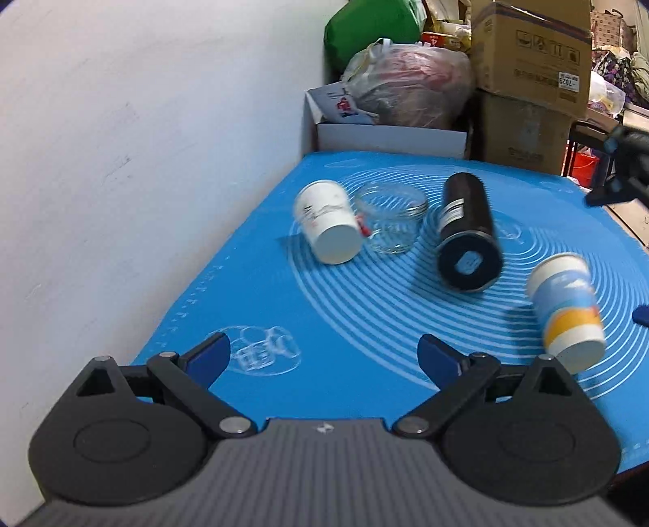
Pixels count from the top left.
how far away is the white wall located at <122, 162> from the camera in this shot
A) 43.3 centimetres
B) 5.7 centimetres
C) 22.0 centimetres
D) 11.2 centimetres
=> C
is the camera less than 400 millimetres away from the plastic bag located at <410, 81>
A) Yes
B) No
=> B
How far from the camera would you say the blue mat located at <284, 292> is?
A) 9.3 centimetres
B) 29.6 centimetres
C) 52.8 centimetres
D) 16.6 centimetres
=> B
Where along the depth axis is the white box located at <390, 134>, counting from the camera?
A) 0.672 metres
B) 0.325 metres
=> A
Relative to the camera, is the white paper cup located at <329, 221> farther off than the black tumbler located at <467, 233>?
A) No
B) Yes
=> B
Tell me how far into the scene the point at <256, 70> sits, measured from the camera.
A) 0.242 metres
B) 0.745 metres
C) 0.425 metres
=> C
